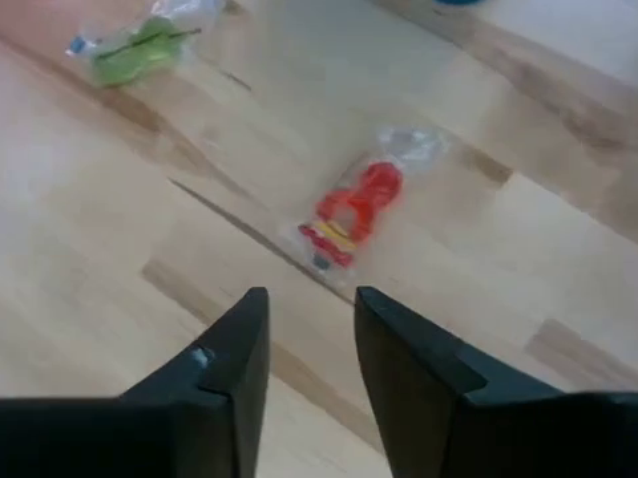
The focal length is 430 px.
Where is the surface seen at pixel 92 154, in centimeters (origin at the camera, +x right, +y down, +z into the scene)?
(-10.8, -4.0, 19.7)

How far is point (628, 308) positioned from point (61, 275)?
24.6cm

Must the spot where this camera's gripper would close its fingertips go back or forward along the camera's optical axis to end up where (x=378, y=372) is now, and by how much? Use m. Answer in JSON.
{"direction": "back", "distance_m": 0.018}

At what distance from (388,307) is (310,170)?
0.110 metres

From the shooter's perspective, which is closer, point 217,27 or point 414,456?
point 414,456

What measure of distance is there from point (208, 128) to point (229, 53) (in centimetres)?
3.7

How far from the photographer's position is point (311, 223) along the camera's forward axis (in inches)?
7.38

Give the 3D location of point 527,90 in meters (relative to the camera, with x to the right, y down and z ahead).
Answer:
(0.089, -0.064, 0.194)

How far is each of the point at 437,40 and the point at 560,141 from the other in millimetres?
68

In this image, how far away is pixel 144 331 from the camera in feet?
0.621

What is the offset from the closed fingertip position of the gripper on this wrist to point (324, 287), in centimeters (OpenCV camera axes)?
(0.1, 0.3, 7.9)

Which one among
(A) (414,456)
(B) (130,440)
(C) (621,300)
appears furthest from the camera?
(C) (621,300)

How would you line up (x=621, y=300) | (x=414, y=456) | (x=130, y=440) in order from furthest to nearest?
(x=621, y=300)
(x=414, y=456)
(x=130, y=440)

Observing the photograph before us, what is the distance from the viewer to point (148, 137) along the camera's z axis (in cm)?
19.7

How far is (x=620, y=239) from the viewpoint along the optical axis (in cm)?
18.8

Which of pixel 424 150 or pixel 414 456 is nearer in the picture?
pixel 414 456

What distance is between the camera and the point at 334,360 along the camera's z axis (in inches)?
7.33

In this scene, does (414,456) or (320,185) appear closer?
(414,456)

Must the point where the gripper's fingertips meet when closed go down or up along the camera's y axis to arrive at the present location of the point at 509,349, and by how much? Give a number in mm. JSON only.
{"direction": "down", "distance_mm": 28}

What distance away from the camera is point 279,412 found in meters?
0.185

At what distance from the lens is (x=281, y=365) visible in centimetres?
18.7

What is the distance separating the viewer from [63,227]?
19.4 centimetres

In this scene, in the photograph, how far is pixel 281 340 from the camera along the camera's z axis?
0.615 feet

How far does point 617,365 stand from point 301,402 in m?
0.129

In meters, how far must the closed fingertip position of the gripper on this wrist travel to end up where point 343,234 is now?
0.075

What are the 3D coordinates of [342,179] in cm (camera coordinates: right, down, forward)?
(1.0, -2.6, 19.2)

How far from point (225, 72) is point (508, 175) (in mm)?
134
